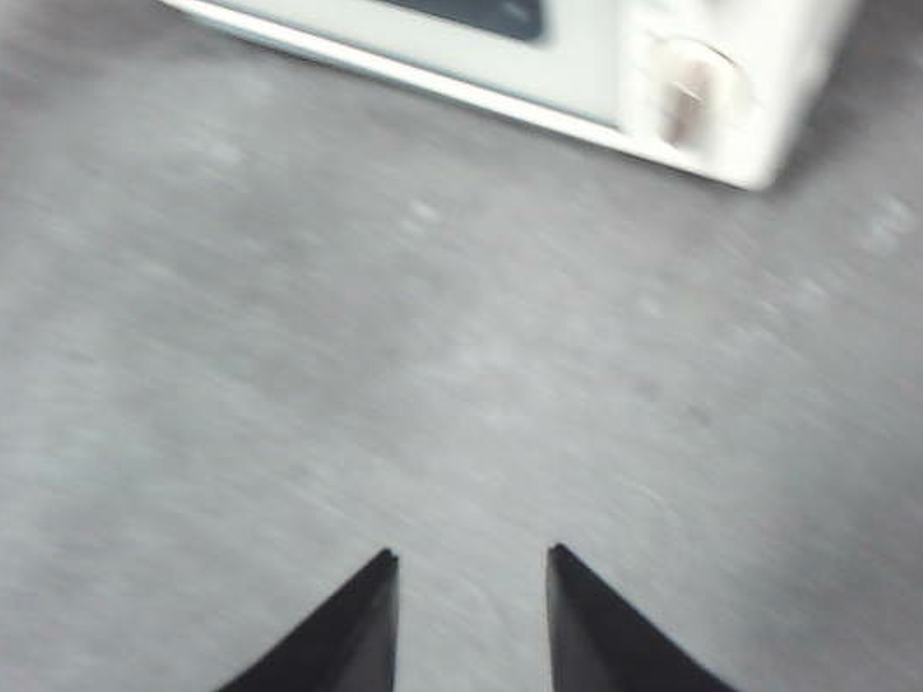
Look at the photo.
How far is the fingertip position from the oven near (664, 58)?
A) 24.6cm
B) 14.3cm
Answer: A
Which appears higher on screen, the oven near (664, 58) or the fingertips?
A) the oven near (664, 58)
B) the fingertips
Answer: A
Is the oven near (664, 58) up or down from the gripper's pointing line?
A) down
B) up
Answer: B
